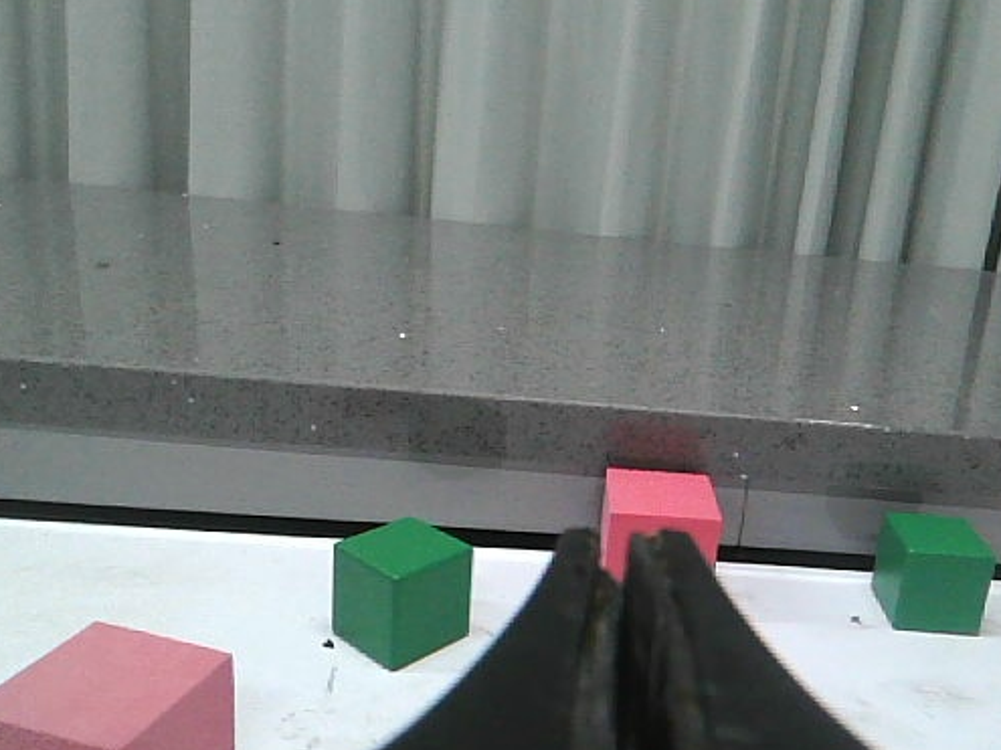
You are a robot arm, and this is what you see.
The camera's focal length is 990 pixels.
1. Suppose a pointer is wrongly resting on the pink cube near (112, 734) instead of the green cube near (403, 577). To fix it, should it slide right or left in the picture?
Right.
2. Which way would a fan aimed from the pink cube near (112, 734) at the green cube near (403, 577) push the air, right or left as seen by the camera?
Right.
